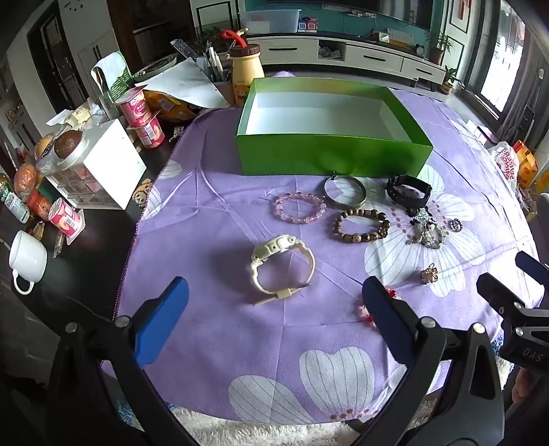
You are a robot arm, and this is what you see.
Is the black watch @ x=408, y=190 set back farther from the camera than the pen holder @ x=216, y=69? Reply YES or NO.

NO

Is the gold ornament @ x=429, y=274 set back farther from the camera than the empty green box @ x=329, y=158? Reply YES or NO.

NO

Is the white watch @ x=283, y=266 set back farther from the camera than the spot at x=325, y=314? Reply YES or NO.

YES

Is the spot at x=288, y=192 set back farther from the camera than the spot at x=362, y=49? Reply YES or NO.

NO

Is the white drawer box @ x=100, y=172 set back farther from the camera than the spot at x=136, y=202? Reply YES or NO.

NO

